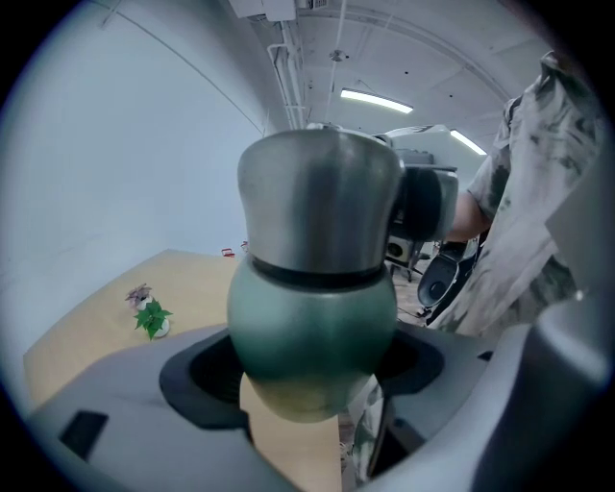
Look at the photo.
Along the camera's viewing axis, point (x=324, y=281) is 7.5 cm out.
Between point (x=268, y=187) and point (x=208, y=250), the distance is 161.0 cm.
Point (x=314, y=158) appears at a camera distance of 6.2 cm.
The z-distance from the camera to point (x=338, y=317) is 6.9 cm.
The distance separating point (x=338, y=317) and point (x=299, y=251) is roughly 4.0 cm.
